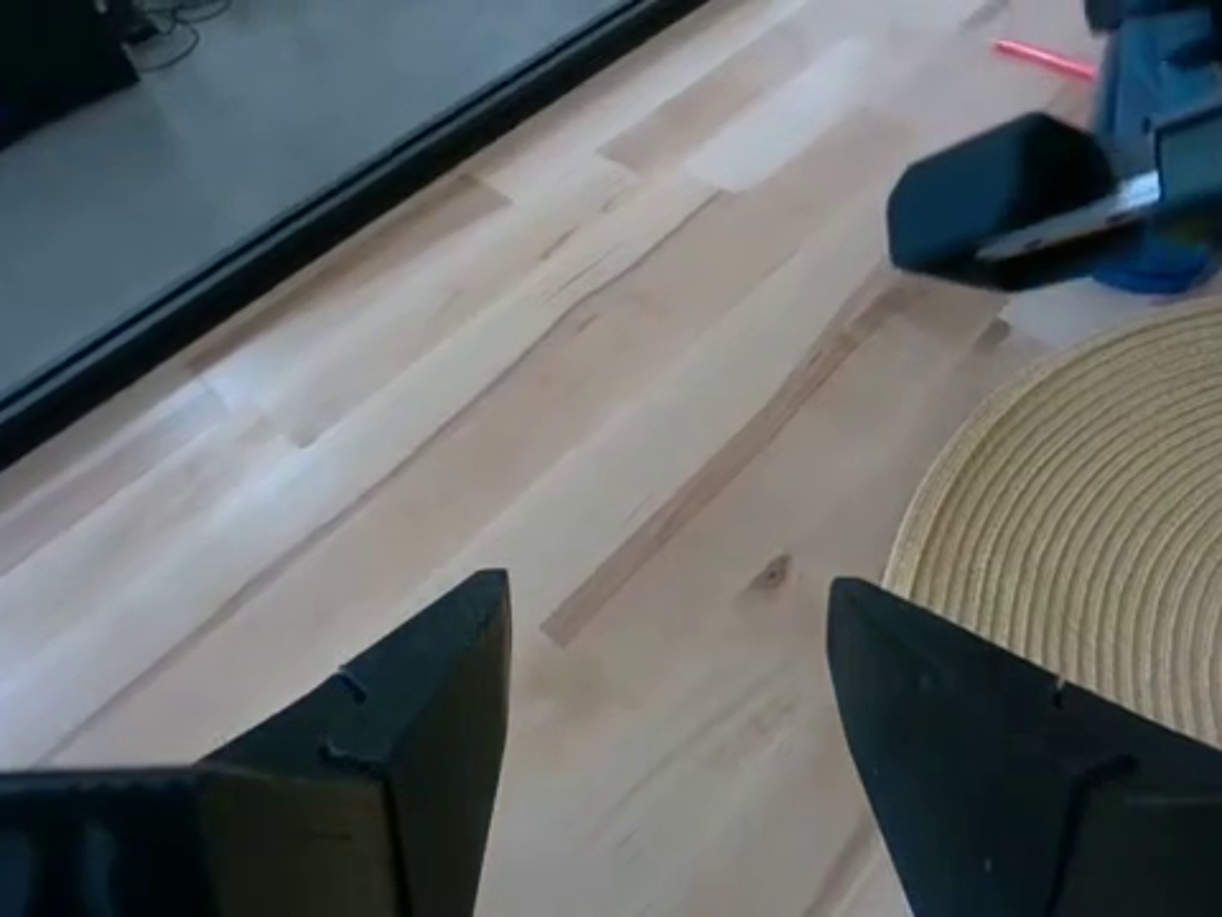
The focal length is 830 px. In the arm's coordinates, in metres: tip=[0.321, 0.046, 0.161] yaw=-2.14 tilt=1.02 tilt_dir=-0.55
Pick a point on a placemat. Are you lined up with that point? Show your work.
Placemat: at (1159, 551)
Going straight down, the gripper lands at: (658, 881)
Offset right in the picture: about 0.172 m
Offset up in the picture: about 0.096 m
Picture right, in the arm's axes = (cos(yaw), sin(yaw)) = (cos(-2.14), sin(-2.14)) = (-0.539, -0.842)
Picture up, in the arm's axes = (-sin(yaw), cos(yaw)) = (0.842, -0.539)
Move = offset right * picture right + offset up * picture up = 0.172 * (-0.539, -0.842) + 0.096 * (0.842, -0.539) = (-0.012, -0.197) m
New position = tip + move = (0.321, 0.046) + (-0.012, -0.197) = (0.309, -0.151) m
Distance to move = sqrt((-0.012)^2 + (-0.197)^2) = 0.197 m
Lined up (within 0.02 m)? 0.197 >= 0.02, so no
